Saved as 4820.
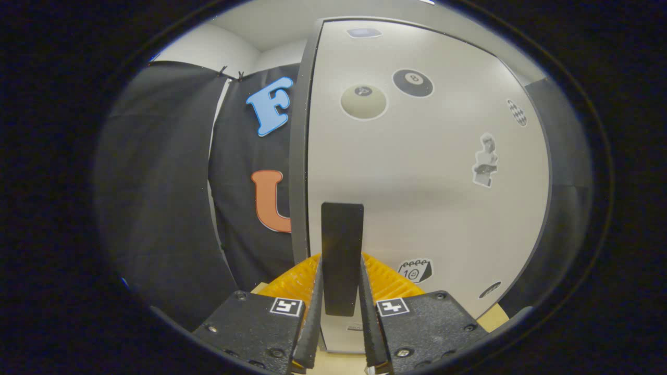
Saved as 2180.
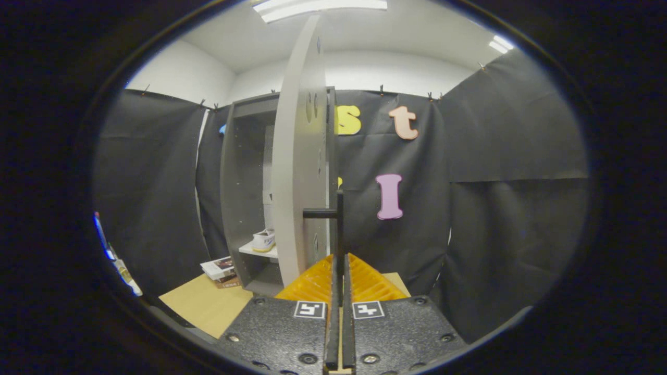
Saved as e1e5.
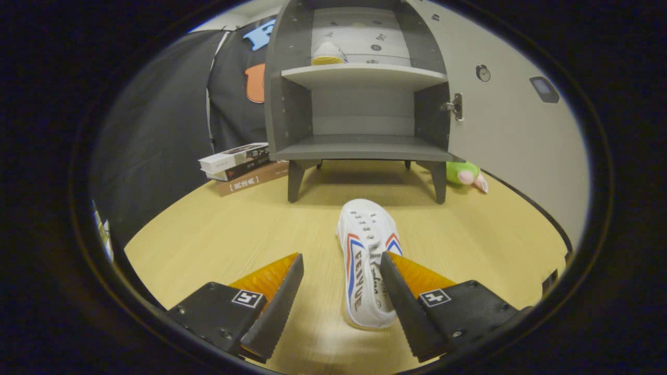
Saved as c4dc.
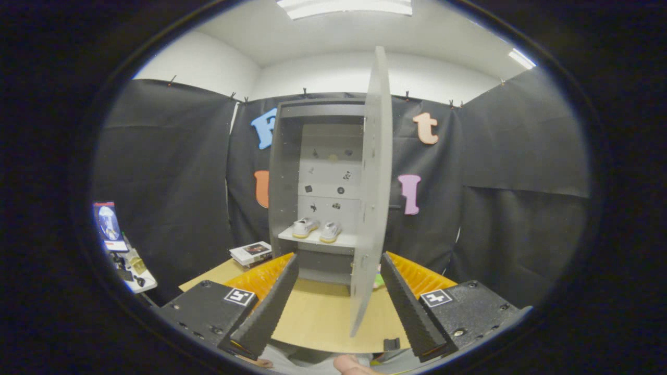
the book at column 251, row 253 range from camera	81.6 cm
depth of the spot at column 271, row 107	108.4 cm
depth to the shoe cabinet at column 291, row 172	78.7 cm
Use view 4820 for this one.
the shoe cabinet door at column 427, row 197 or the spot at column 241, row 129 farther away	The spot at column 241, row 129
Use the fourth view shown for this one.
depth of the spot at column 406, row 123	104.1 cm
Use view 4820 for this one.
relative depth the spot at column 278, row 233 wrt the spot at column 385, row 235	67.3 cm
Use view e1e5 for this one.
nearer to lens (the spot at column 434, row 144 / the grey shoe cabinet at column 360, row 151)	The grey shoe cabinet at column 360, row 151
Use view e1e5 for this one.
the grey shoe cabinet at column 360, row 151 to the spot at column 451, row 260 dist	25.3 cm
